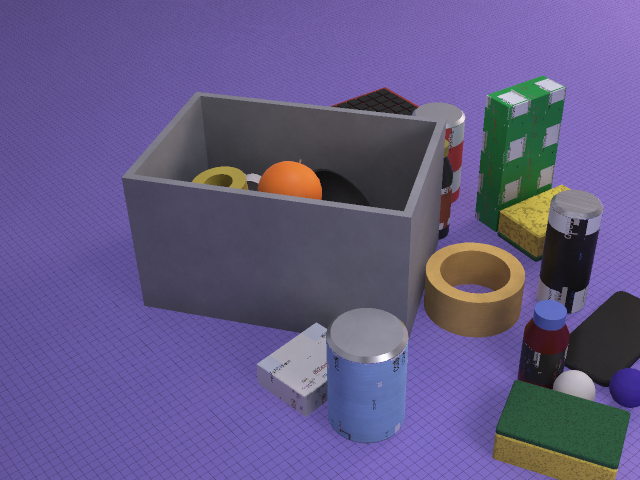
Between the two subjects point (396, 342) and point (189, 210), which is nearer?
point (396, 342)

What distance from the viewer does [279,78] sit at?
148.7 cm

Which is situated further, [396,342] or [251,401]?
[251,401]

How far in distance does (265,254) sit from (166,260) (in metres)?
0.12

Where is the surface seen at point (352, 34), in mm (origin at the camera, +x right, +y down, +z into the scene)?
(59, -372, 1629)

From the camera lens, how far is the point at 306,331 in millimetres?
933

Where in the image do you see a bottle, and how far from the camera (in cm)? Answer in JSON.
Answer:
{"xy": [544, 345], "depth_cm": 85.3}

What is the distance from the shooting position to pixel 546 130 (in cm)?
107.3

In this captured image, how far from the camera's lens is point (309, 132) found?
1051 millimetres

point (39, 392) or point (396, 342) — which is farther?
point (39, 392)

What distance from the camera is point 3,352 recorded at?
959 mm

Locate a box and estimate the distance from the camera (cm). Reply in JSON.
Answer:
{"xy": [518, 145], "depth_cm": 105.7}

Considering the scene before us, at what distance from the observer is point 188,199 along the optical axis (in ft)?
2.98

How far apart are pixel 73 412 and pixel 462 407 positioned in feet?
1.25

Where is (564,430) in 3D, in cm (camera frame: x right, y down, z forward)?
(21.7, 16.9, 79.9)

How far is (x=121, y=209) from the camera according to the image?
1179mm

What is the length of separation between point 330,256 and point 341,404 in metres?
0.16

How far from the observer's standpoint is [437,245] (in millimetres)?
1098

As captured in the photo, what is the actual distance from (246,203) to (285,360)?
0.529 ft
